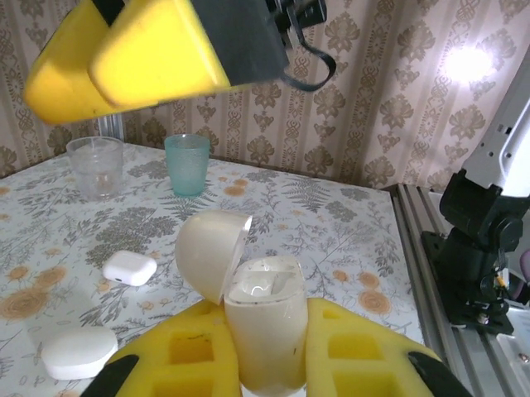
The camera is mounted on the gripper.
Q: Suppose the image is mirrored so that its top and bottom trade places. Is the white disc then on the right or left side?
A: Left.
Q: If a camera held a short fixed distance away must tile images to capture a whole object, which of the charging case near column 131, row 268 or the teal cup would need more tiles?
A: The teal cup.
Q: Leaving out the nearer of the teal cup and the white disc to the camera, is the white disc the one left?
A: No.
Q: If you slide a sheet of paper down over the printed photo from its top edge, which of the teal cup or the white disc gets hidden first?
A: The teal cup.
Q: Claim one says the teal cup is the smaller object; claim two says the charging case near column 131, row 268 is the smaller object. Which is right, claim one or claim two?
A: Claim two.
Q: Should a person facing the camera turn left to look at the white disc?
A: No.
